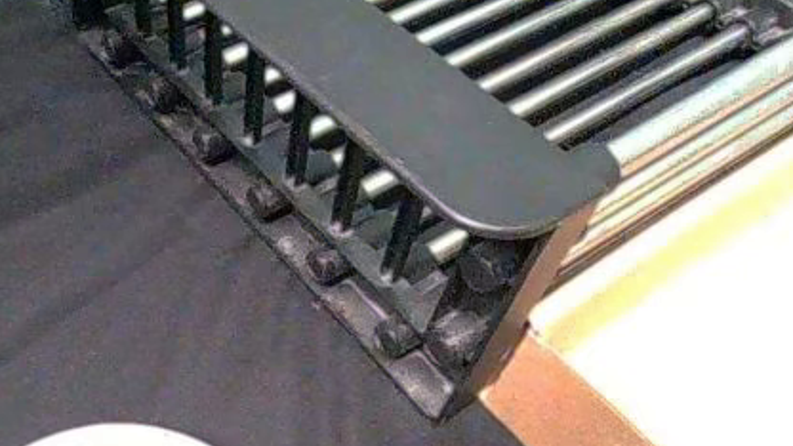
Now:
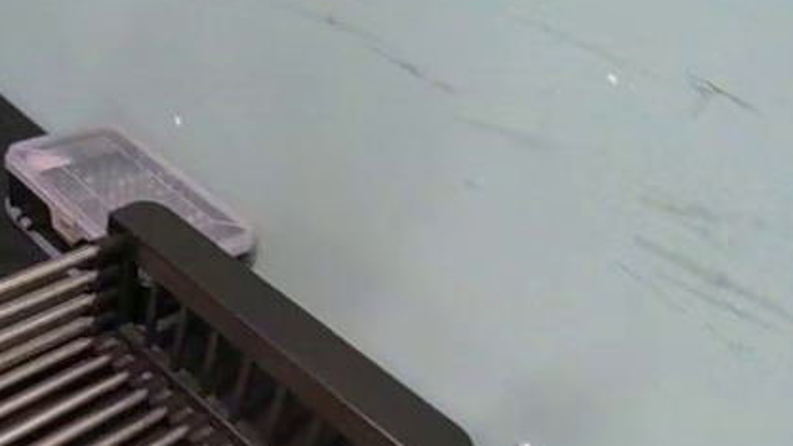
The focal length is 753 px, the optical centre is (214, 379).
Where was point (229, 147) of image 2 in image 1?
out of view
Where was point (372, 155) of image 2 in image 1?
out of view
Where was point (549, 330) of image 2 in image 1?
out of view
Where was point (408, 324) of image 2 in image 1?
out of view
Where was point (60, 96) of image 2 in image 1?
out of view
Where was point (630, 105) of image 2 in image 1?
out of view
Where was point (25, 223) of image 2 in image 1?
out of view
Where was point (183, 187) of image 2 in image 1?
out of view
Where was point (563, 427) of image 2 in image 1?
out of view
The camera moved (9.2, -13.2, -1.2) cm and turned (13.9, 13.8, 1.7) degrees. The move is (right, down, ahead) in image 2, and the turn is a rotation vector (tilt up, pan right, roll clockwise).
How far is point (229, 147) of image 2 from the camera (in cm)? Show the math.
In image 1: out of view, so can't triangulate
Depth: about 44.8 cm
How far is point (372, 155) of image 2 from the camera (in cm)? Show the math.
In image 1: out of view, so can't triangulate
Depth: about 37.5 cm
